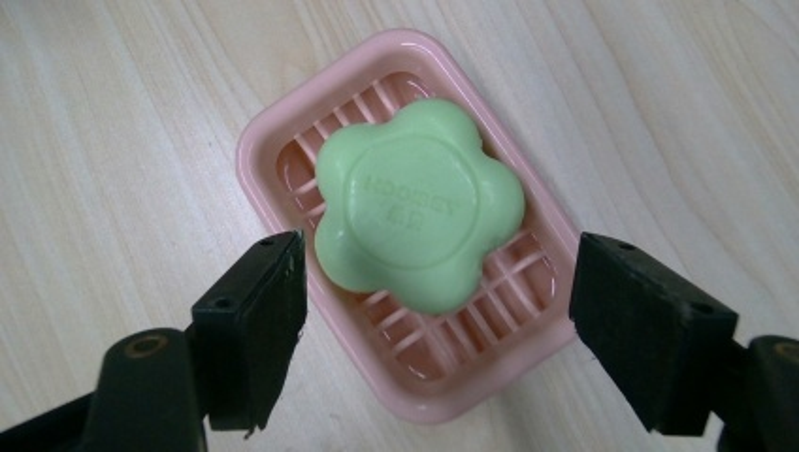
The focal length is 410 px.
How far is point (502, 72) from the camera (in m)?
0.17
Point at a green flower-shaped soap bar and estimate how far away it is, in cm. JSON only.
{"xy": [424, 200], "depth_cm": 11.6}
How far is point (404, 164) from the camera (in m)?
0.12
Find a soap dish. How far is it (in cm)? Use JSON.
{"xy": [436, 362], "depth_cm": 14.8}
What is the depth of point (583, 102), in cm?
16.5
